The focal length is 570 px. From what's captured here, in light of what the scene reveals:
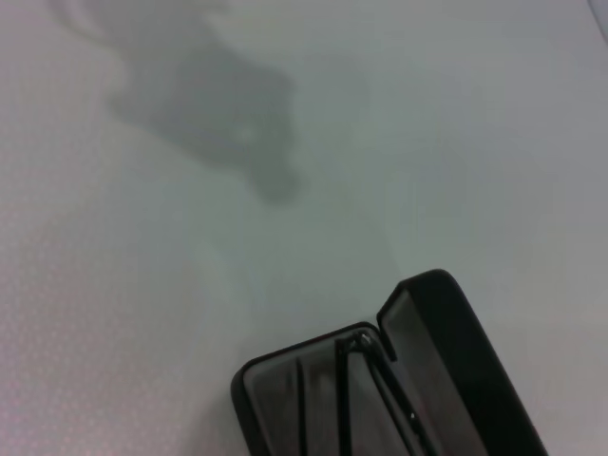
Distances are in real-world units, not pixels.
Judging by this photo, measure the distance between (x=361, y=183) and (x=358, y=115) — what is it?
0.041m

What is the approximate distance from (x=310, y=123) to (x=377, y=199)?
0.050 metres

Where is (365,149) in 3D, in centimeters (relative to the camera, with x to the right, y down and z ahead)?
(2.8, -4.1, 29.7)

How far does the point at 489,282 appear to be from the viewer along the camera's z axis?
0.977ft

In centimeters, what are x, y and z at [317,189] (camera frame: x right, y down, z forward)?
(0.3, -1.9, 27.2)

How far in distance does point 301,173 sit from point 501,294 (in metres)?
0.122

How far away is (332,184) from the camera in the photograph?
0.278m

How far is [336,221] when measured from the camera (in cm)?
27.0

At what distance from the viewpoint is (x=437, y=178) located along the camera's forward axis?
0.311m

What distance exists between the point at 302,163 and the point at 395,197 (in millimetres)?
53

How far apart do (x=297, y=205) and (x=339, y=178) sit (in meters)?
0.031

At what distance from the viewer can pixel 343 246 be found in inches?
10.43

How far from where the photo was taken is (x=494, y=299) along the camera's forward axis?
0.295 meters

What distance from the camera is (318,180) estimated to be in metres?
0.275

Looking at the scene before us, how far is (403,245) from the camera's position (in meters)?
0.281

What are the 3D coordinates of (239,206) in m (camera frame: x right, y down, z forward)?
(-0.030, -0.010, 0.247)

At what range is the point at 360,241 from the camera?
270 millimetres

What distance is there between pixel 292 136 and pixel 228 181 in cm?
4.5
